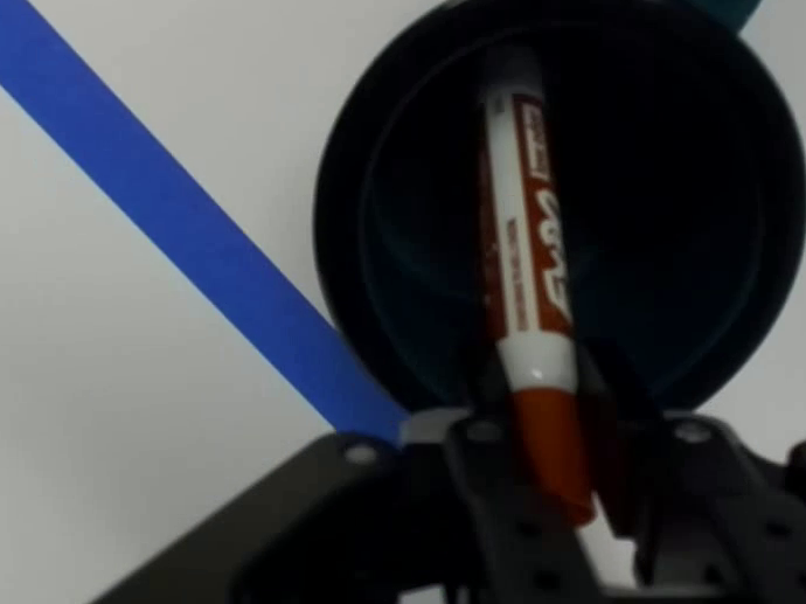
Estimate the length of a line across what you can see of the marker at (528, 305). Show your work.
Physical size ≈ 1.6 cm
Edges: (487, 311), (568, 301)
Apparent size = √((568 - 487)² + (311 - 301)²) = 82 px
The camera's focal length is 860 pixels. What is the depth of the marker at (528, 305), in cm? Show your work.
Distance from the camera = focal length · physical size / apparent size = 860 · 1.6 / 82 = 16.8 cm
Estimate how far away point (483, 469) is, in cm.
11.7
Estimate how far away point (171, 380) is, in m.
0.278
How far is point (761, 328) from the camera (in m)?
0.182
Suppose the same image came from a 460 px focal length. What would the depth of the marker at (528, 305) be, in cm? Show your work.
Distance from the camera = focal length · physical size / apparent size = 460 · 1.6 / 82 = 9.0 cm
